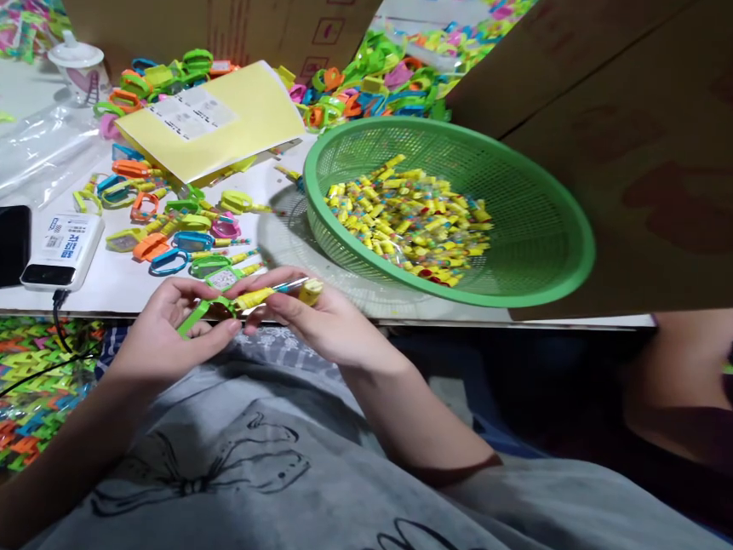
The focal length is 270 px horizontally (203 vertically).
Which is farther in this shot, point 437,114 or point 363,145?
point 437,114

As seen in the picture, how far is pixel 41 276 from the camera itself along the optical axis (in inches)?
7.37

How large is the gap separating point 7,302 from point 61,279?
0.090 metres

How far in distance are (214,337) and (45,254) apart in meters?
0.299

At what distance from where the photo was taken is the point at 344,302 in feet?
0.706

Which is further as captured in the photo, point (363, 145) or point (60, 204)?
point (363, 145)

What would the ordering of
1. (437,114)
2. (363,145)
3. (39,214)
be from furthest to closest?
(437,114) > (363,145) > (39,214)

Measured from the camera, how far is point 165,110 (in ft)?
1.135

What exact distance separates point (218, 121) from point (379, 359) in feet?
1.665

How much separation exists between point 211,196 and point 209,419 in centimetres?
41.3

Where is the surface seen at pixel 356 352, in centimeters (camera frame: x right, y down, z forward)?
(-0.7, 7.4, 21.9)

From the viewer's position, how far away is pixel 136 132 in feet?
1.127

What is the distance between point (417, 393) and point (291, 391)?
7.58 inches

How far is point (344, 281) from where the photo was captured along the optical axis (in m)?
0.447

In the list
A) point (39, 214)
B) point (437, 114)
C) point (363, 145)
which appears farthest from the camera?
point (437, 114)

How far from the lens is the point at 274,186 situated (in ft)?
1.486

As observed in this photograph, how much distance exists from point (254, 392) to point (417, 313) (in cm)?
28.8

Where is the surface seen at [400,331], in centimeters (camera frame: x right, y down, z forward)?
(10.1, 25.9, 111.6)

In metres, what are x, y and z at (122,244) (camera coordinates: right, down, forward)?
(-0.306, -0.054, 0.263)

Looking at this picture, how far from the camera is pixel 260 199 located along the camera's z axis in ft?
1.391

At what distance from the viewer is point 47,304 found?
8.12 inches

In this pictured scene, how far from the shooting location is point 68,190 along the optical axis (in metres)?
0.254

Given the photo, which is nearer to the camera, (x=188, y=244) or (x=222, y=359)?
(x=188, y=244)
